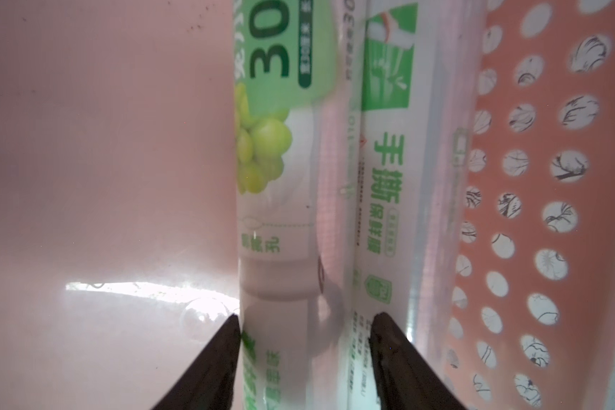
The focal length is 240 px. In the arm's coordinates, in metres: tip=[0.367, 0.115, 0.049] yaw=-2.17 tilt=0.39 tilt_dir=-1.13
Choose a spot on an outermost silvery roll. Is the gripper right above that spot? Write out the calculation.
Outermost silvery roll: at (299, 23)
Where the gripper would land: (310, 329)
Offset right in the image ≈ -0.007 m
Offset up in the image ≈ 0.098 m
Image right, in the arm's axes = (cos(yaw), sin(yaw)) = (cos(-2.17), sin(-2.17)) = (-0.564, -0.826)
Image up, in the arm's axes = (-sin(yaw), cos(yaw)) = (0.826, -0.564)
Move = offset right × image right + offset up × image up = -0.007 × (-0.564, -0.826) + 0.098 × (0.826, -0.564) = (0.085, -0.049) m
New position = tip + move = (0.367, 0.115) + (0.085, -0.049) = (0.452, 0.066) m
Distance to move = √(0.085² + (-0.049)²) = 0.098 m
Lined up (within 0.02 m)? 0.098 ≥ 0.02, so no
